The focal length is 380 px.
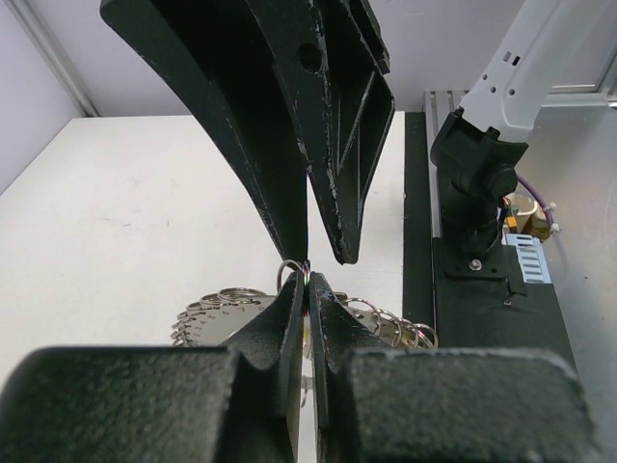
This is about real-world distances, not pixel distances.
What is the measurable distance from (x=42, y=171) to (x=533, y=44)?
786 mm

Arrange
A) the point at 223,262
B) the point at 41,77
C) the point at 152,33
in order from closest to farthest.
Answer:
1. the point at 152,33
2. the point at 223,262
3. the point at 41,77

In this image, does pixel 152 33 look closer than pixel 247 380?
No

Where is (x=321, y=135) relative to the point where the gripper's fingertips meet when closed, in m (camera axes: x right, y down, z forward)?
(0.006, -0.053, -0.014)

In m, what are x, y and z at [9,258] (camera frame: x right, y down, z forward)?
(-0.452, 0.032, 0.561)

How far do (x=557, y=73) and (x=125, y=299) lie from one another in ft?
1.771

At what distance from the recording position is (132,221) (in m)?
0.581

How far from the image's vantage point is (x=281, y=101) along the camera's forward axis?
15.3cm

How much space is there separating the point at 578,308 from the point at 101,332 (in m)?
0.552

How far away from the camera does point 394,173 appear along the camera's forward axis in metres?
0.583

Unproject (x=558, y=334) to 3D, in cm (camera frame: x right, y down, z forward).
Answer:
(25.8, 10.0, 38.9)

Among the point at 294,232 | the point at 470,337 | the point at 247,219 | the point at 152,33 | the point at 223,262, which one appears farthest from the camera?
the point at 247,219

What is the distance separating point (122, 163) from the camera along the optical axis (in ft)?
2.236

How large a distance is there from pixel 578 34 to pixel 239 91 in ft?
1.082

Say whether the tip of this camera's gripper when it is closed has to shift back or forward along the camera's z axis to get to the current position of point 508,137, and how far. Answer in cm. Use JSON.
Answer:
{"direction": "forward", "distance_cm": 22.0}

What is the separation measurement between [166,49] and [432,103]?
0.640 meters

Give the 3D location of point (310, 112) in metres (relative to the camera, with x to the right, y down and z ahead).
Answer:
(0.000, -0.043, 0.131)

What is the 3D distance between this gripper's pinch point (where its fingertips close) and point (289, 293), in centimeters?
3.1

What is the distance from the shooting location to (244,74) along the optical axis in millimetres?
142

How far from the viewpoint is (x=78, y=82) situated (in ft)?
2.603

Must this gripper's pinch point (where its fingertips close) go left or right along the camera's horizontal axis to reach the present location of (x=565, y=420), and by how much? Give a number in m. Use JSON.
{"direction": "right", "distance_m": 0.022}

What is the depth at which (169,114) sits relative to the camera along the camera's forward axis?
0.824m

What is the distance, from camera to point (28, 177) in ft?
2.255

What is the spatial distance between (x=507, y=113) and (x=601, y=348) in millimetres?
254

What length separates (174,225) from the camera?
56.4cm

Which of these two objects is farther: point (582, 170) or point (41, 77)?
point (41, 77)

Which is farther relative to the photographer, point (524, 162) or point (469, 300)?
point (524, 162)
